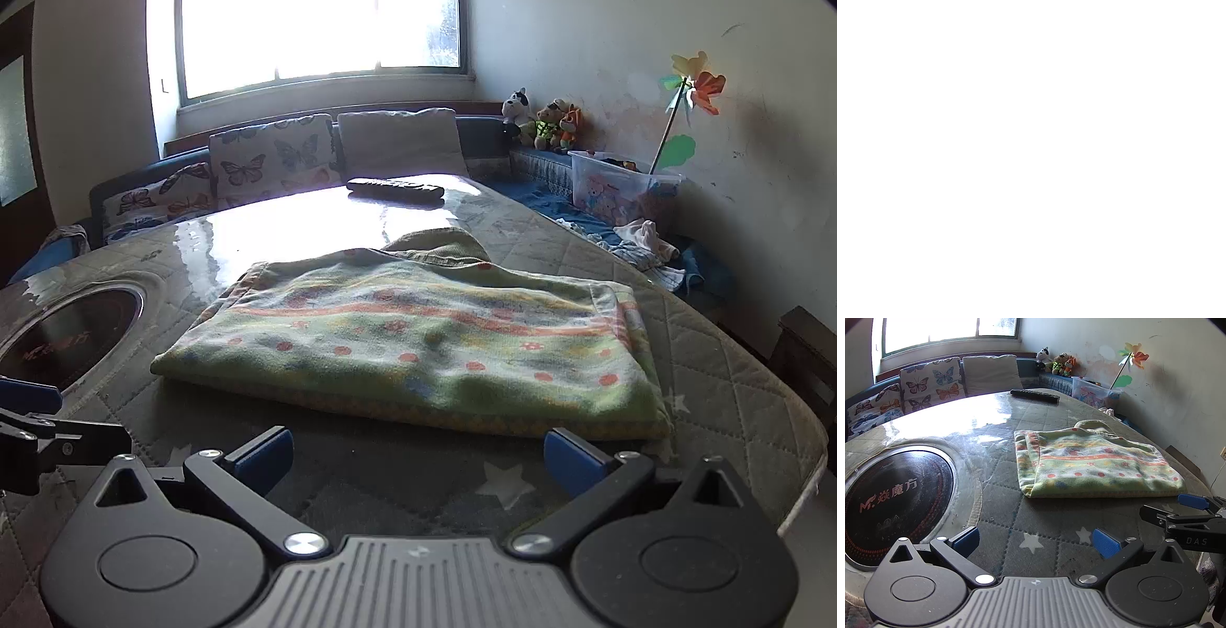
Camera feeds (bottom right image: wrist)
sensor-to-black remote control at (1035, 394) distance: 51.9 cm
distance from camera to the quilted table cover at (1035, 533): 18.3 cm
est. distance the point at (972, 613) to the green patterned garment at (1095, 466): 23.7 cm
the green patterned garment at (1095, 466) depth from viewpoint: 24.3 cm
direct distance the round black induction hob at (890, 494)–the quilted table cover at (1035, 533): 21.4 cm
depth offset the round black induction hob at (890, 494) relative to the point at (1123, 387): -110.1 cm
